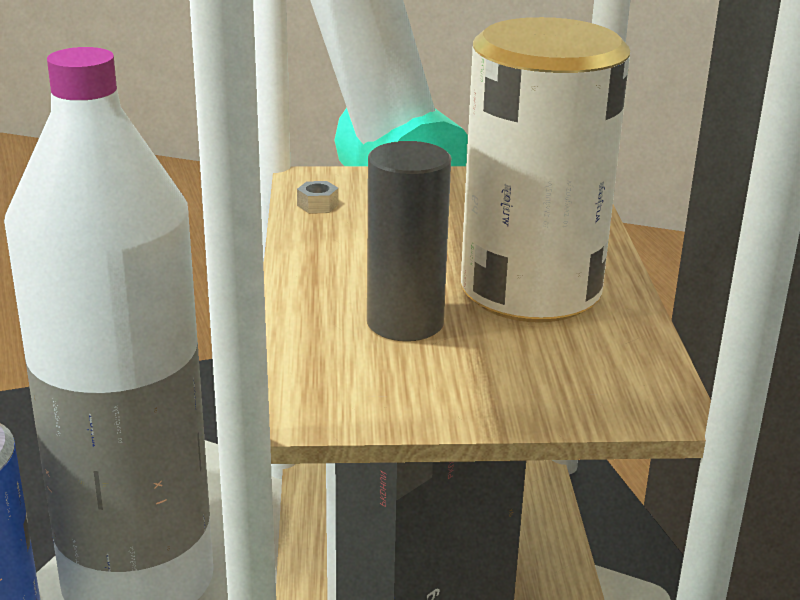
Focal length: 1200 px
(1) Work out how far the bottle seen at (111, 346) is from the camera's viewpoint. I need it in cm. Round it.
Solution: 58
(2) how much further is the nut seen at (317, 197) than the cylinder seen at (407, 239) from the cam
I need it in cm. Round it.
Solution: 13
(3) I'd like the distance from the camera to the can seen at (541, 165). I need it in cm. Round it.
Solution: 50
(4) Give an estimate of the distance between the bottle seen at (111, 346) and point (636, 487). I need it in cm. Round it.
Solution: 153
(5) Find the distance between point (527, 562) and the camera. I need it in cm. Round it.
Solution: 71
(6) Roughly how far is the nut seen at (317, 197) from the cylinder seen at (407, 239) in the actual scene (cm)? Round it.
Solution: 14
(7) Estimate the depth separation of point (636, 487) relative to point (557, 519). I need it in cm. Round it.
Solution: 125
